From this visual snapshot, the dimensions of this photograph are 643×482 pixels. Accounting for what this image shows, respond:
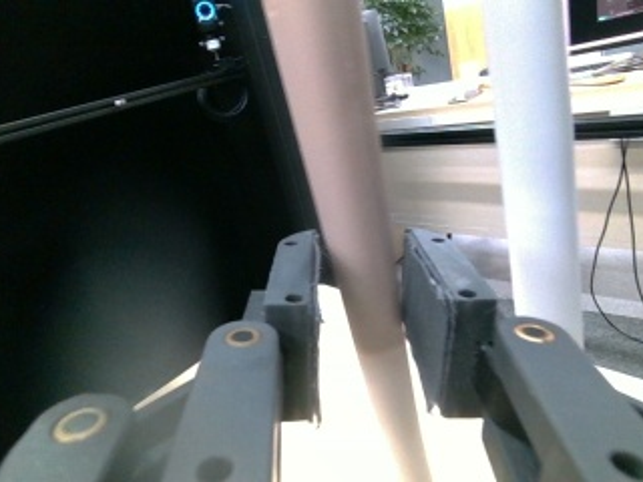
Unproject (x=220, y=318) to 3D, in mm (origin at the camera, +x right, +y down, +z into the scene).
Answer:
(-382, 292, 1651)

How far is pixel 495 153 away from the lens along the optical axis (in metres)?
1.505

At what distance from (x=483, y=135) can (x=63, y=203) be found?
3.782 feet

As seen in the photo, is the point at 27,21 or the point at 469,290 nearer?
the point at 469,290

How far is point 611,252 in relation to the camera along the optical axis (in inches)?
55.02

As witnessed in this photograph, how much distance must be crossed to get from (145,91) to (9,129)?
384 millimetres

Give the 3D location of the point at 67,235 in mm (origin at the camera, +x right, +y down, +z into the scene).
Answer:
(-726, -14, 1246)

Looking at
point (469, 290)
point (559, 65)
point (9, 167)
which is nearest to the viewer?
point (469, 290)

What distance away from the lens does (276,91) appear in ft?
4.900

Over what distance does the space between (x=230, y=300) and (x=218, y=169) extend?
494 mm

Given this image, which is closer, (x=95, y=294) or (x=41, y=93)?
(x=41, y=93)

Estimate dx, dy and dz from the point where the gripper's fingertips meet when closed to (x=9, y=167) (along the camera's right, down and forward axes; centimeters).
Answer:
(-81.7, -19.6, 101.2)

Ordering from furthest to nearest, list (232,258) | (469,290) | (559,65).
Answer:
1. (232,258)
2. (559,65)
3. (469,290)

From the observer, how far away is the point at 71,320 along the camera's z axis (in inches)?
50.31

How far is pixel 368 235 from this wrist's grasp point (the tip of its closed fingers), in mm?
23

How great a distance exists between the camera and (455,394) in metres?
0.080

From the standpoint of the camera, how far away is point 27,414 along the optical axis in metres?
1.227

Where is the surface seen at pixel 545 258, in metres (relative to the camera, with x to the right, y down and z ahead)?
(0.062, 0.005, 0.120)

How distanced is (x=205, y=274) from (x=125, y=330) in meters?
0.328

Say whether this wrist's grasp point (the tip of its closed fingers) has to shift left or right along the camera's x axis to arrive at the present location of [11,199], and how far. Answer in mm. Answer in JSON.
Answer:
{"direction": "left", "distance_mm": 820}

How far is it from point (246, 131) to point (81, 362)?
37.38 inches

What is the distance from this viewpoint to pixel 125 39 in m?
1.299

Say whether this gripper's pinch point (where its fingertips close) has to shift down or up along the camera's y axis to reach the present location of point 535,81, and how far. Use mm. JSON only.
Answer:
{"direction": "up", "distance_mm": 44}

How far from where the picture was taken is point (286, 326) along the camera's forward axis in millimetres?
76

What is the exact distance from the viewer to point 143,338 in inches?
56.93

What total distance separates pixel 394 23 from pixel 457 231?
121.19 inches

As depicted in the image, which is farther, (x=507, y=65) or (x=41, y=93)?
(x=41, y=93)
